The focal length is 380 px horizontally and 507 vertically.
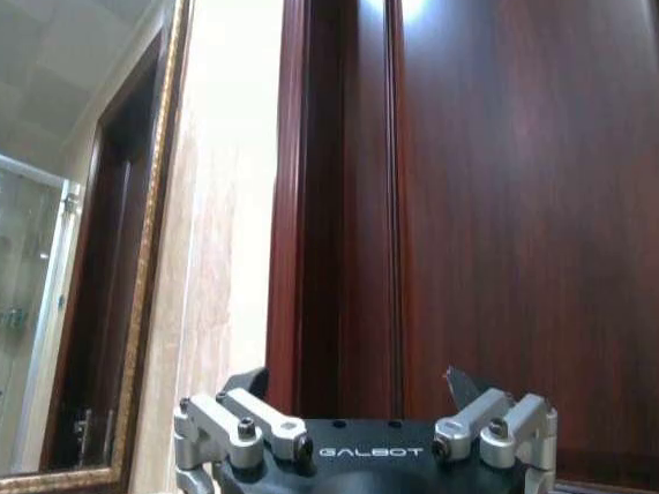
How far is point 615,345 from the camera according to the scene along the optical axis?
0.414 m

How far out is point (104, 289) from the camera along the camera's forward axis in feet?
5.677

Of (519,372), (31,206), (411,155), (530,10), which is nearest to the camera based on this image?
(519,372)

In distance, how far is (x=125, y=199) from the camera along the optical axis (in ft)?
5.895

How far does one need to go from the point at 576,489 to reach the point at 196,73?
1083mm

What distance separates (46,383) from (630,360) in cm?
219.2

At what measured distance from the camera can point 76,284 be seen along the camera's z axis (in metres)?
1.688

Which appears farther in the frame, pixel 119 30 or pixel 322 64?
pixel 119 30

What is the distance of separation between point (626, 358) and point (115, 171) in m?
2.020

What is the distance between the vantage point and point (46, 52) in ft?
5.906

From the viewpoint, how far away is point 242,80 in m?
0.971

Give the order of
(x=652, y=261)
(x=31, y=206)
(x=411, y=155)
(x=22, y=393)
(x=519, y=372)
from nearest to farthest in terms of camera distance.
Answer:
(x=652, y=261)
(x=519, y=372)
(x=411, y=155)
(x=22, y=393)
(x=31, y=206)

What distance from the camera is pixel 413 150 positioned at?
675 millimetres

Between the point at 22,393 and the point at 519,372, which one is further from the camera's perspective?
the point at 22,393

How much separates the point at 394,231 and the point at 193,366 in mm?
524

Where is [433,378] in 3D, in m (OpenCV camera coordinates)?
(0.157, 0.149, 0.563)

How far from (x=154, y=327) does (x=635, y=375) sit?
2.988 feet

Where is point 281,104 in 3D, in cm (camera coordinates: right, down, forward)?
(-10.0, -22.1, 78.2)

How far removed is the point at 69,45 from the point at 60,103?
0.408 metres

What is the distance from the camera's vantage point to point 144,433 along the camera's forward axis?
851 millimetres

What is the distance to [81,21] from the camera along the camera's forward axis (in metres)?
1.660

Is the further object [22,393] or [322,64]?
[22,393]

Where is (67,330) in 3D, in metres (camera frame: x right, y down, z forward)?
(-1.136, 0.272, 1.647)
